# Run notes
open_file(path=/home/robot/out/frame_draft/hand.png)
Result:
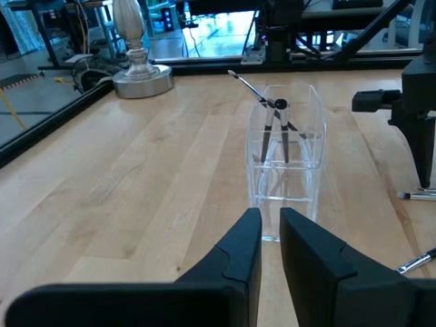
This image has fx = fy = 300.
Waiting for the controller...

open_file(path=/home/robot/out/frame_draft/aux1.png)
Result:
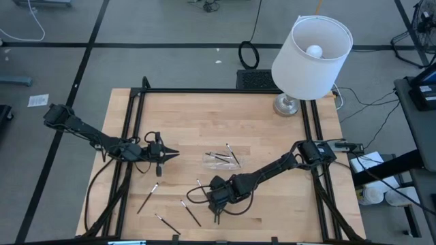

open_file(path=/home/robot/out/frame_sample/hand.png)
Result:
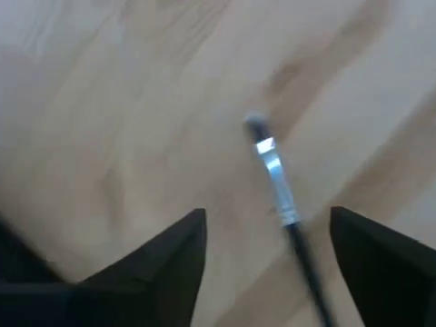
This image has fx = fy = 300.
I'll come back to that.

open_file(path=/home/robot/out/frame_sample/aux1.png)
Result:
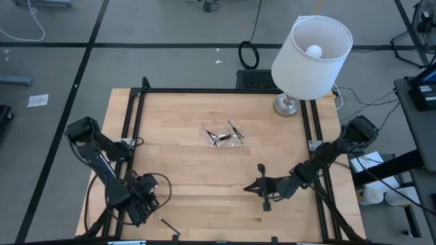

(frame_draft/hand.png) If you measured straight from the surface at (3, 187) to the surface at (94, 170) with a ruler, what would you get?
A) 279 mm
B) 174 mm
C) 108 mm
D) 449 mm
C
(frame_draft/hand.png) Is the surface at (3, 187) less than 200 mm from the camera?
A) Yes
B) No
B
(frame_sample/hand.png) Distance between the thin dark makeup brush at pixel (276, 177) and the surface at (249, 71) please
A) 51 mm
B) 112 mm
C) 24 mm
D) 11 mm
A
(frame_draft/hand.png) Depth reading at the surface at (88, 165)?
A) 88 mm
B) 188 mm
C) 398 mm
C
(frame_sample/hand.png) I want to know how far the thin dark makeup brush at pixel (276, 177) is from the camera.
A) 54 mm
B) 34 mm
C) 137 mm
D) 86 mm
C
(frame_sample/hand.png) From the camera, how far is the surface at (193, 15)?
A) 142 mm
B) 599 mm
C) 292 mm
A
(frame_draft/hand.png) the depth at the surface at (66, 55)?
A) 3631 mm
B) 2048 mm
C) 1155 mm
A
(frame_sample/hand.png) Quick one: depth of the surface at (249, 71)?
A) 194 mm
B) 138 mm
B
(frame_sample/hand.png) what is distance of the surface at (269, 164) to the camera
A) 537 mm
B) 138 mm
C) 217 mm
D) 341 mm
B
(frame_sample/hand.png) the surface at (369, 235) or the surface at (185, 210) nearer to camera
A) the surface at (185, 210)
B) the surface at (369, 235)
B
